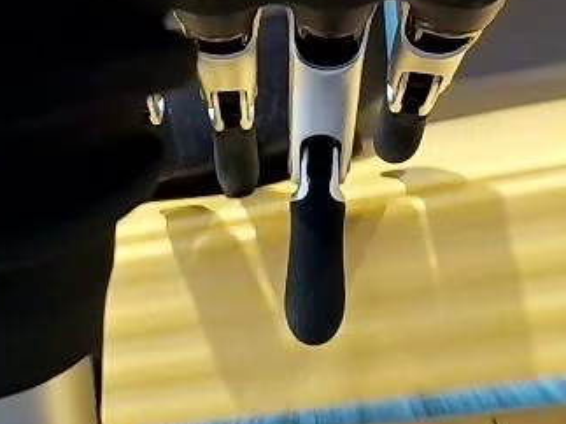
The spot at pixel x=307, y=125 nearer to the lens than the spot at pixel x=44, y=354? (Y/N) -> N
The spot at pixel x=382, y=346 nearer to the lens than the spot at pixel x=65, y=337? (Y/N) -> N
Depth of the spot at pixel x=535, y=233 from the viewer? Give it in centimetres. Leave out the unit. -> 13.2
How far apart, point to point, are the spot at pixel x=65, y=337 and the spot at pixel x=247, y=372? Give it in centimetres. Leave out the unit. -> 8.2
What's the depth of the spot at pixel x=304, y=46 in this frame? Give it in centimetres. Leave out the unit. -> 12.5
